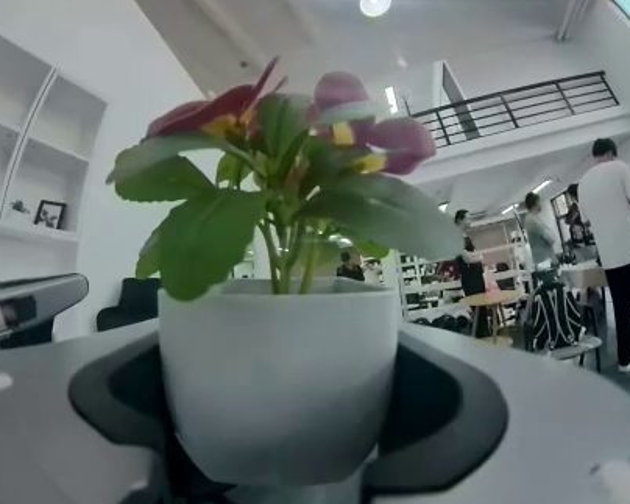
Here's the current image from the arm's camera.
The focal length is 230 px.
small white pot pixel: <276, 378>
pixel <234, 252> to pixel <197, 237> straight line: 13mm.
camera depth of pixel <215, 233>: 68mm.
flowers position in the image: <292, 125>
